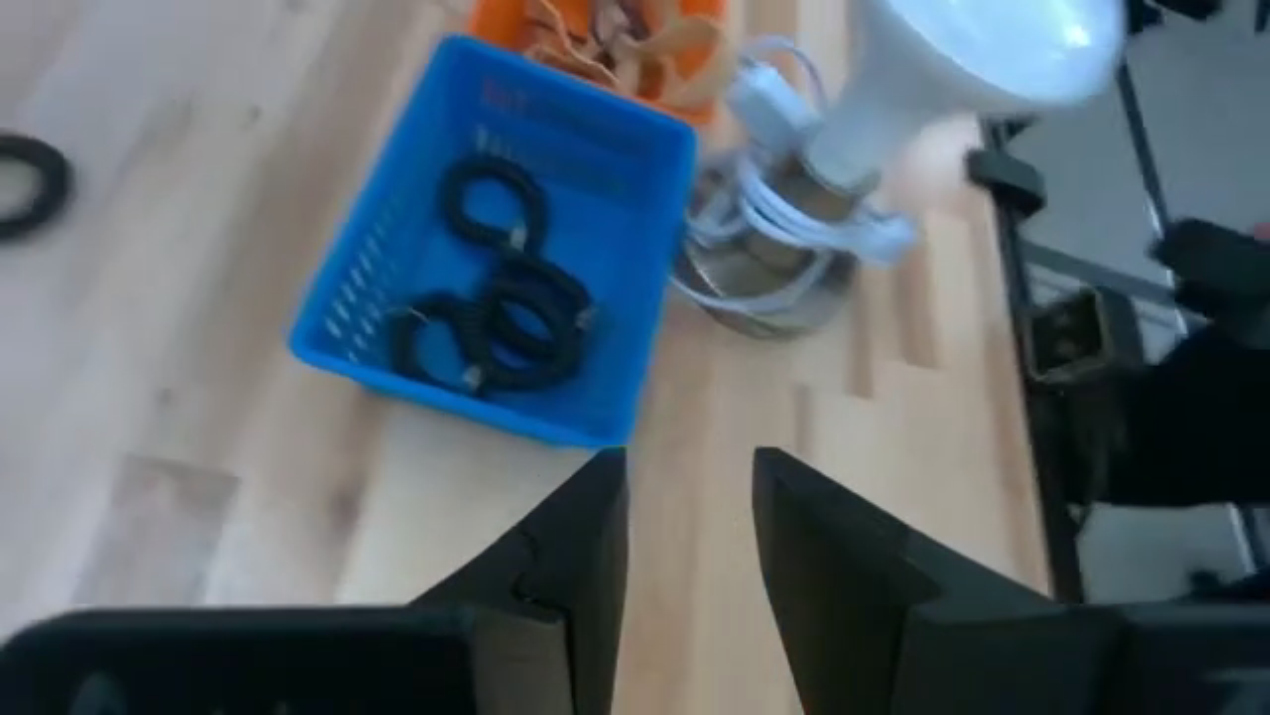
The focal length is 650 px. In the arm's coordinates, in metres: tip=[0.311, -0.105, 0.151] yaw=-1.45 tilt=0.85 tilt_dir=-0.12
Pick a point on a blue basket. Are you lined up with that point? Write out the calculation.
Blue basket: at (358, 298)
Going straight down, the gripper lands at: (557, 595)
Error right in the picture ~ -0.085 m
Error up in the picture ~ 0.096 m
Picture right, in the arm's axes = (cos(yaw), sin(yaw)) = (cos(-1.45), sin(-1.45)) = (0.121, -0.993)
Picture up, in the arm's axes = (-sin(yaw), cos(yaw)) = (0.993, 0.121)
Move = error right * picture right + error up * picture up = -0.085 * (0.121, -0.993) + 0.096 * (0.993, 0.121) = (0.085, 0.096) m
Goal = tip + move = (0.311, -0.105) + (0.085, 0.096) = (0.396, -0.009) m
Length of the move = sqrt(0.085**2 + 0.096**2) = 0.128 m
Lined up (within 0.02 m)? 0.128 >= 0.02, so no
